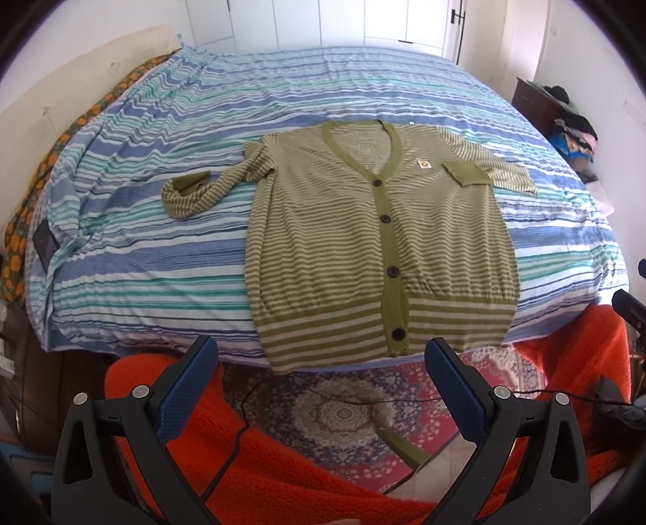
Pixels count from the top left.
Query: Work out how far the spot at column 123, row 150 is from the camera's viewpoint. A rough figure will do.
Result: 48 cm
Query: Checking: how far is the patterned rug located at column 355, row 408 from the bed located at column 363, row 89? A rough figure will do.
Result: 94 cm
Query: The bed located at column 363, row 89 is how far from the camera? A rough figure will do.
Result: 62 cm
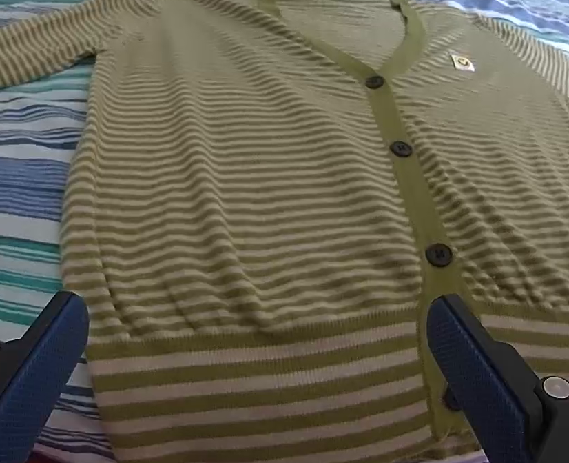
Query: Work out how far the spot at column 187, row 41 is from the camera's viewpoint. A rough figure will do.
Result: 35 cm
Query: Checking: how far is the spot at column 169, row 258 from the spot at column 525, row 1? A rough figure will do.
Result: 73 cm
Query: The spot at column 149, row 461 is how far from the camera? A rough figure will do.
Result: 17 cm
